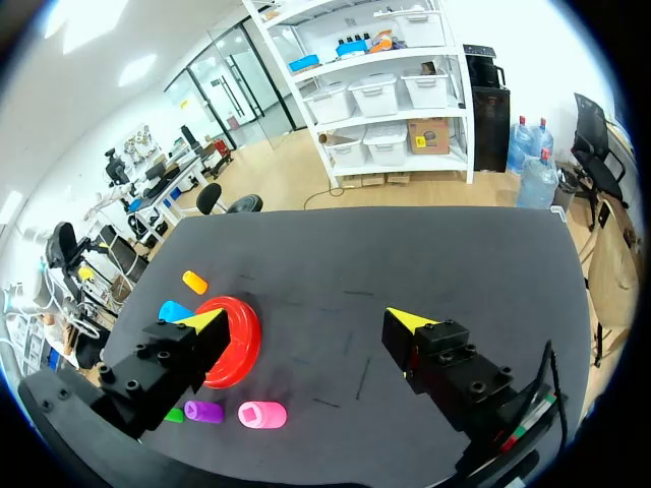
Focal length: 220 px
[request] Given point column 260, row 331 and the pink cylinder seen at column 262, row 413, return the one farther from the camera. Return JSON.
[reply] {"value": "point column 260, row 331"}
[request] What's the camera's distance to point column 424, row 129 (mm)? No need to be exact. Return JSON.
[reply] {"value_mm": 1179}
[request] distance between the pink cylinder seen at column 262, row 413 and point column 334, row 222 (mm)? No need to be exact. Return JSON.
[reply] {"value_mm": 341}
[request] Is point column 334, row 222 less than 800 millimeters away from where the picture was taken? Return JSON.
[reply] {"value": true}
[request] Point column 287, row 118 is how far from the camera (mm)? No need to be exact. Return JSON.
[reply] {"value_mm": 3327}
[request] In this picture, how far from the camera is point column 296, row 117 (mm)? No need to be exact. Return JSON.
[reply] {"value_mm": 3297}
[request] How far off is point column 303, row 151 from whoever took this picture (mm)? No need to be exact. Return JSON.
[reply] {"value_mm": 2572}
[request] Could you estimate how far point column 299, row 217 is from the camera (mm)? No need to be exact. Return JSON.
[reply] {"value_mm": 468}
